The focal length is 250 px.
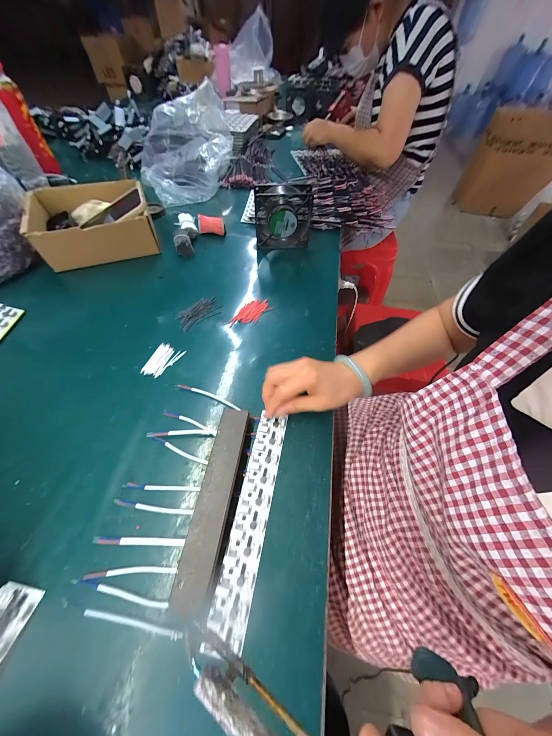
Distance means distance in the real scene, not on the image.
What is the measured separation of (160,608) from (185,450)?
0.498 ft

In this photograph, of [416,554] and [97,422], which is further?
[97,422]

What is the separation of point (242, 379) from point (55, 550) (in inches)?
11.15

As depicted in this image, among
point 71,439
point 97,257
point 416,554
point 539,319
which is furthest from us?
point 97,257

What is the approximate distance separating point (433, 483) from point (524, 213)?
8.459 ft

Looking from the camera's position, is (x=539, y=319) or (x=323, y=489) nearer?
(x=539, y=319)

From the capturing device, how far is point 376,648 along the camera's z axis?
31.9 centimetres

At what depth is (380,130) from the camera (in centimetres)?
75.9

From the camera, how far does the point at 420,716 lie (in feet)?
0.46

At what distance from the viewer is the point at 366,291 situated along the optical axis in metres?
1.71

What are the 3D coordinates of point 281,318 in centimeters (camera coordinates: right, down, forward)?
(1.1, -9.5, 47.8)

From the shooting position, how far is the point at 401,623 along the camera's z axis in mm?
307

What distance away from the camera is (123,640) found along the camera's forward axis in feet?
0.75

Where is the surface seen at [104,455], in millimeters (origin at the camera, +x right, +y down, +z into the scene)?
(-225, 115, 326)

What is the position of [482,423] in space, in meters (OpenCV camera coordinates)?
(0.164, 0.044, 0.198)

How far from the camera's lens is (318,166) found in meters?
0.88

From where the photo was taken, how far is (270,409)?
1.080 feet

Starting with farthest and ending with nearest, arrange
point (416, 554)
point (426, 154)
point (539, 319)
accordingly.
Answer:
point (426, 154)
point (416, 554)
point (539, 319)

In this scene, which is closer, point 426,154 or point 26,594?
point 26,594

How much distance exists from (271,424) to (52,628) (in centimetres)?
28.5

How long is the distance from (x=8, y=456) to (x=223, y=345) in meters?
0.32

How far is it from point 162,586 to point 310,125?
1281mm

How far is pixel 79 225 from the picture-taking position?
54.2 cm
